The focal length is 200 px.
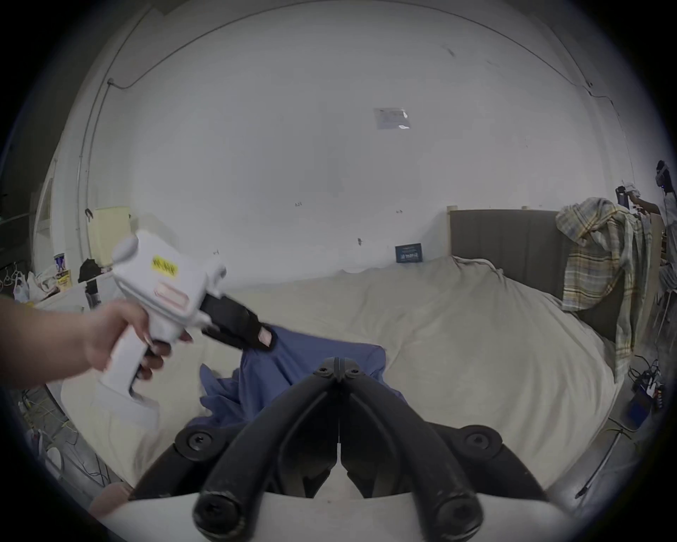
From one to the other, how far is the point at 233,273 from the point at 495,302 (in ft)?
4.771

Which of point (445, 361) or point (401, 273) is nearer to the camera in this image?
point (445, 361)

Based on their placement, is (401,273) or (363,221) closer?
(401,273)

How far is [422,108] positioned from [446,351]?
146.8 centimetres

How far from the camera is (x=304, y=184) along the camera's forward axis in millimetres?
1142

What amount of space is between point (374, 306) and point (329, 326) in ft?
0.583

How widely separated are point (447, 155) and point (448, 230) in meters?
0.525

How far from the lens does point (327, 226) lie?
3.954 feet

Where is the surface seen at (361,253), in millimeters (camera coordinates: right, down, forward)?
(145, -113, 1245)

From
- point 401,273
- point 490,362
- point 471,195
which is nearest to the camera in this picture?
point 490,362

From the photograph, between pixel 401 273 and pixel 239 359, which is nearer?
pixel 239 359

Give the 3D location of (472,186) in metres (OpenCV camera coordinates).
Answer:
(0.942, -0.597, 1.123)

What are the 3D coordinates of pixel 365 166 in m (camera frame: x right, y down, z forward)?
(0.163, -0.644, 1.115)

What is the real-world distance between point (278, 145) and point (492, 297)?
4.466 ft

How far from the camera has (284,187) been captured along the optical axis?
114.4 centimetres

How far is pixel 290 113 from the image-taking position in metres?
1.017

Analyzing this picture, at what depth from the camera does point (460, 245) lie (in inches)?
39.48

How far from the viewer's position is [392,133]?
1.057 m

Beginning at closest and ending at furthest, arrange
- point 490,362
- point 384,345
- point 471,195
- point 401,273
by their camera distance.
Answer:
point 490,362 → point 384,345 → point 401,273 → point 471,195

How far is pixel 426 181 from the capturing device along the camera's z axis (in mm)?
1130

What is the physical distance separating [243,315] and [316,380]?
0.585 feet

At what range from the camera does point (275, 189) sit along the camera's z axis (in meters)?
1.146

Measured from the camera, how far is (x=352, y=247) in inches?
48.71
